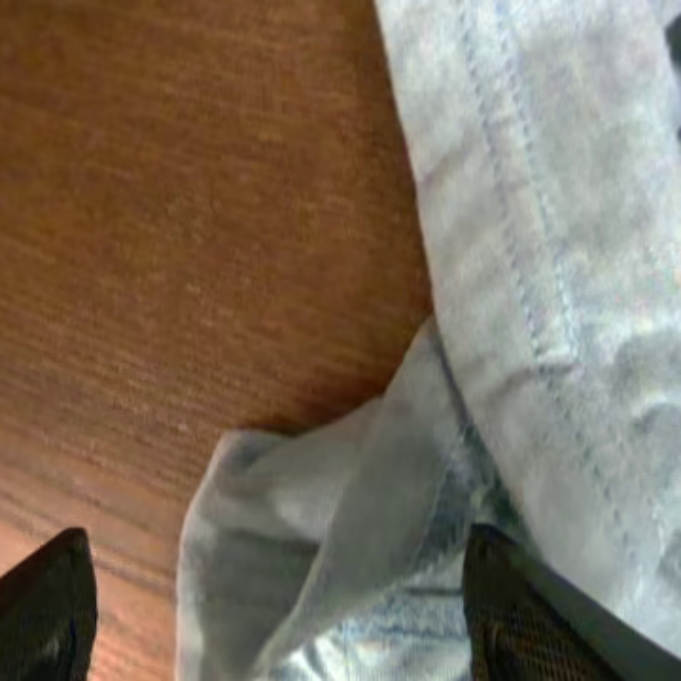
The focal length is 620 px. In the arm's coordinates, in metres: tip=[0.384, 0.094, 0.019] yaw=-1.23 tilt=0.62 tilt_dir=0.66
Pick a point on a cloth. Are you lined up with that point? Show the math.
Cloth: pixel (628, 409)
Spot straight below the gripper: (295, 543)
Gap right in the picture ≈ 0.053 m
Gap up in the picture ≈ 0.024 m
Picture right, in the arm's axes = (cos(yaw), sin(yaw)) = (cos(-1.23), sin(-1.23)) = (0.334, -0.942)
Picture up, in the arm's axes = (-sin(yaw), cos(yaw)) = (0.942, 0.334)
Move = gap right · picture right + gap up · picture up = 0.053 · (0.334, -0.942) + 0.024 · (0.942, 0.334) = (0.040, -0.042) m
Target = tip + move = (0.384, 0.094) + (0.040, -0.042) = (0.424, 0.052) m
Distance to move = √(0.040² + (-0.042)²) = 0.058 m
Lined up (within 0.02 m)? 0.058 ≥ 0.02, so no
